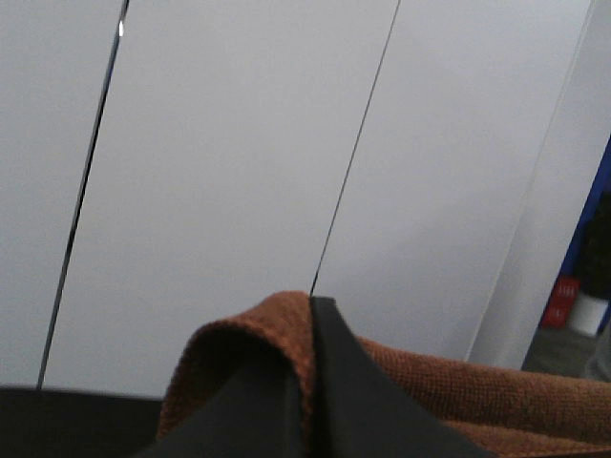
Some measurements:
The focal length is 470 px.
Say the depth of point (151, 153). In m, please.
Approx. 0.699 m.
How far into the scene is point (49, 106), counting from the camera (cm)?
Approx. 63.8 cm.
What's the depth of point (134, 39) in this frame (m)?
Approx. 0.654 m.
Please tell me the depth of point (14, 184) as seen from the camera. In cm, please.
Approx. 64.8 cm.
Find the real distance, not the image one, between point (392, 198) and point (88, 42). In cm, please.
Approx. 55.7 cm.
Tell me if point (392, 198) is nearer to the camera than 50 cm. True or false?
False.
